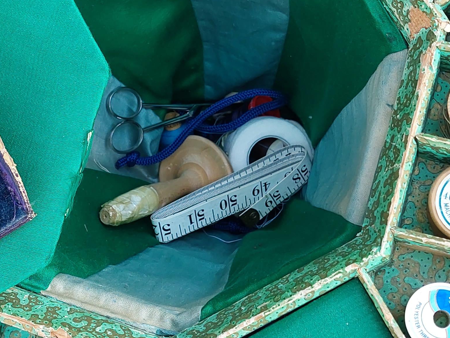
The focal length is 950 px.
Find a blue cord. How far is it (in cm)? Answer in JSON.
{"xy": [212, 128], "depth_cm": 53.3}
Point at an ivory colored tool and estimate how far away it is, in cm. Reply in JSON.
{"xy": [169, 182], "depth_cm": 51.1}
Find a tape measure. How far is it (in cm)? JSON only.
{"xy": [237, 194], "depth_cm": 47.6}
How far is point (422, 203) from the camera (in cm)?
39.1
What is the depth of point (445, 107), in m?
0.390
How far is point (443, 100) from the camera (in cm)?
39.5
